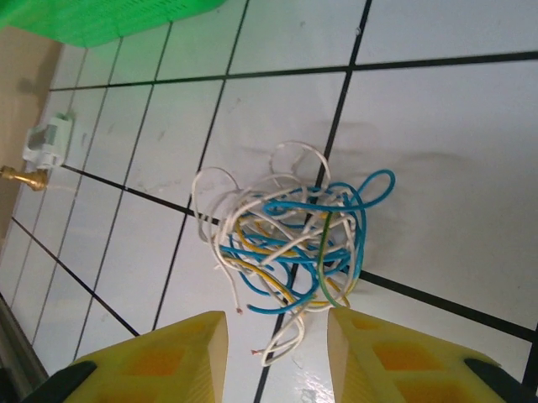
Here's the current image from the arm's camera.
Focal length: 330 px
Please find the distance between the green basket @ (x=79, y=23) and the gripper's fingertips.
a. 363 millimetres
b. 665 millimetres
a
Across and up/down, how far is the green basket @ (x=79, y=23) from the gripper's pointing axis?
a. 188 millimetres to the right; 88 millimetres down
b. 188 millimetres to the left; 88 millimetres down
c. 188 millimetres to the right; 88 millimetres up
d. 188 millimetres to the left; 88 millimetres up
d
